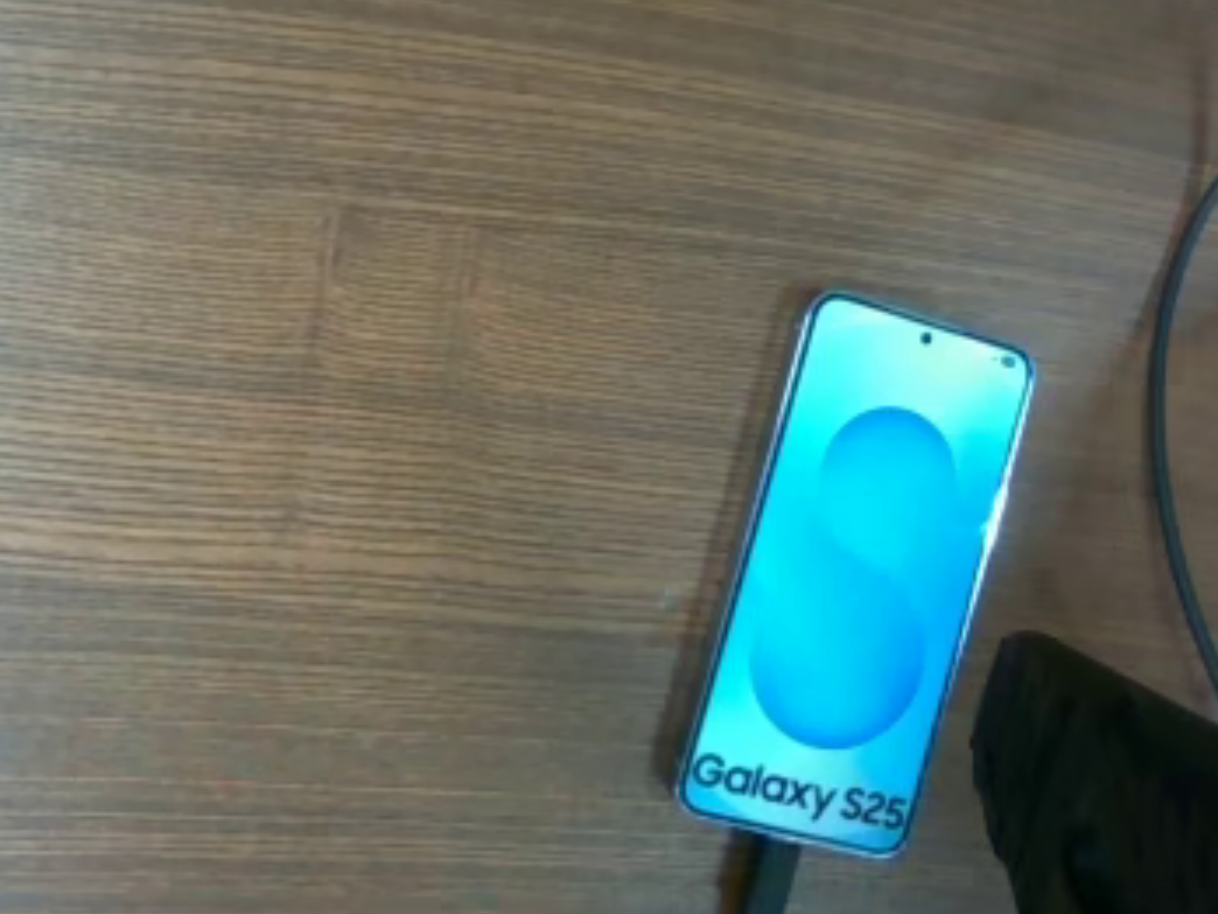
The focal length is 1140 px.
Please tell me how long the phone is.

5.8 in.

